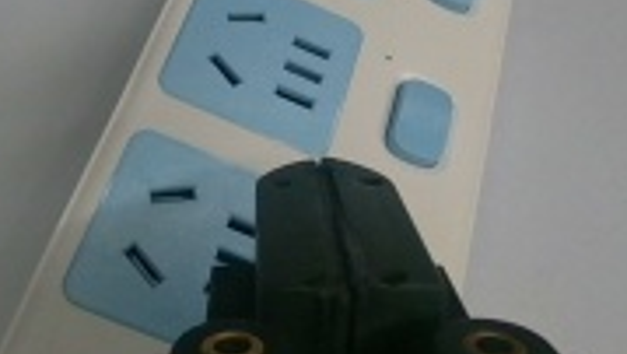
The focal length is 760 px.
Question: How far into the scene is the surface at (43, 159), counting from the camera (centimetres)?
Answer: Approximately 15.4 cm

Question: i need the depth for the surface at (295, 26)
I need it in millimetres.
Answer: Approximately 153 mm

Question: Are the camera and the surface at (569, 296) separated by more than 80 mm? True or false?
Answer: True

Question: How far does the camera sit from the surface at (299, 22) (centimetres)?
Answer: Approximately 15.4 cm

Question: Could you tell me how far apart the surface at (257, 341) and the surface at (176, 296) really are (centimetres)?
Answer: Approximately 5.1 cm

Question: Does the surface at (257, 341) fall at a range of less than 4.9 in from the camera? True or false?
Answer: True

